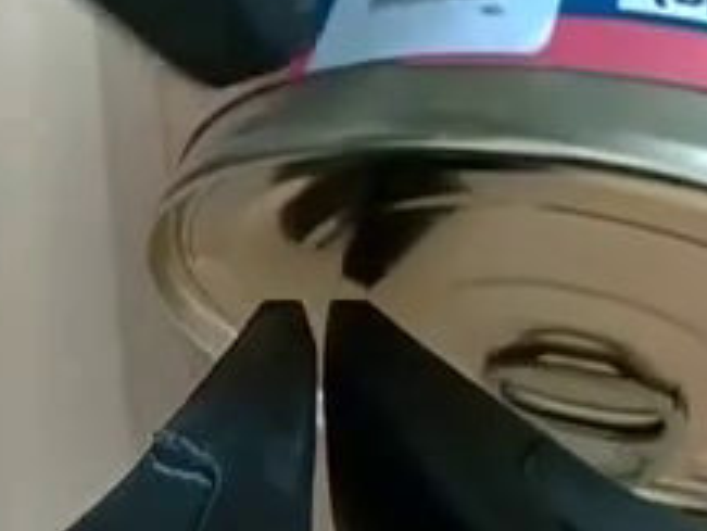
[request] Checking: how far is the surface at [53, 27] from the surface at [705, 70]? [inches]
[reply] ~5.1 inches
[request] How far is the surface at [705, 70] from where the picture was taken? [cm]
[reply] ~7.2 centimetres
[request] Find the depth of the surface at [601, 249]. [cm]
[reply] ~8.6 centimetres
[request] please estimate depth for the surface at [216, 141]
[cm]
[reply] ~8.6 centimetres
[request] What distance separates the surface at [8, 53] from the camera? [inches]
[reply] ~6.8 inches
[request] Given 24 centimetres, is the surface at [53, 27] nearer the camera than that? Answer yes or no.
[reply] yes
